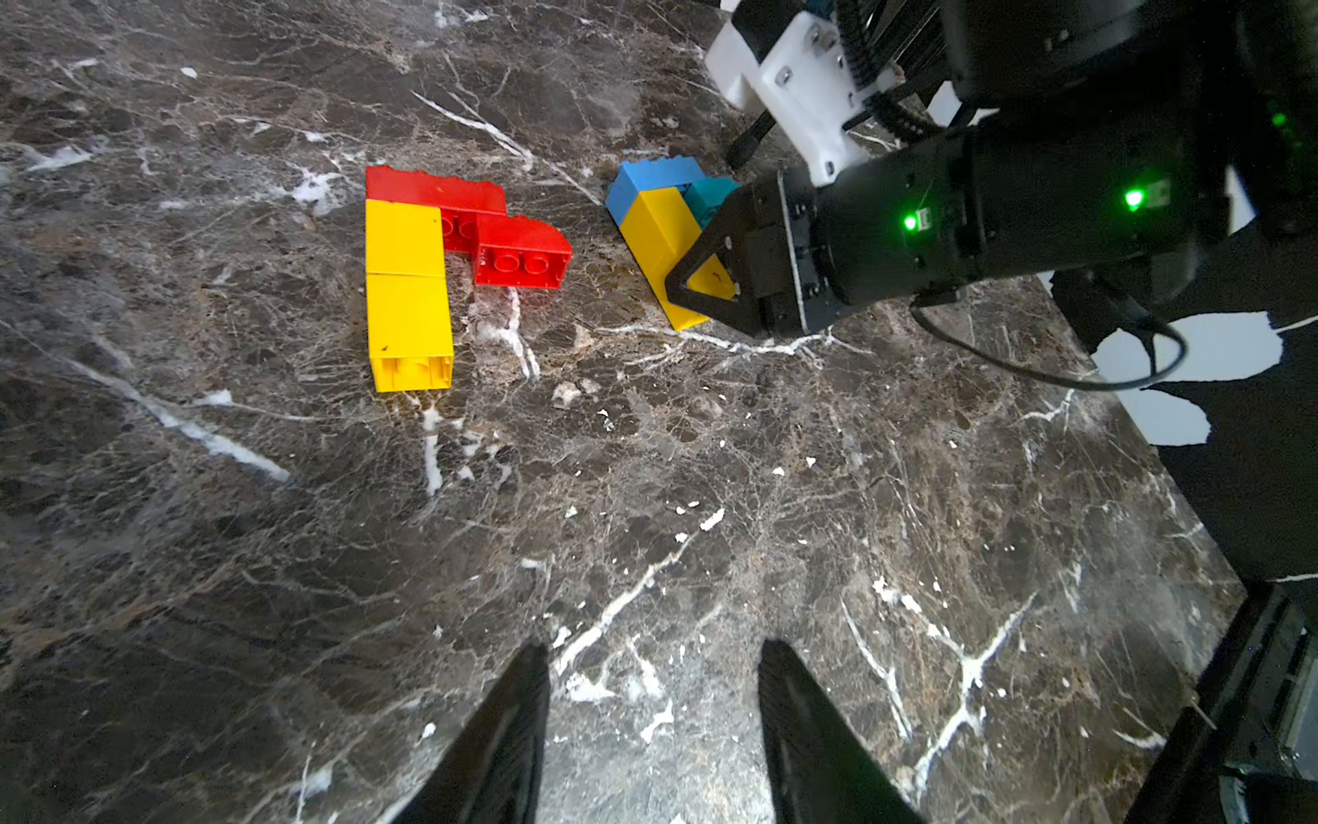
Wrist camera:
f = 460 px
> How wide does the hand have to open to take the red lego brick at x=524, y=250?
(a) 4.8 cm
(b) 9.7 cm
(a)
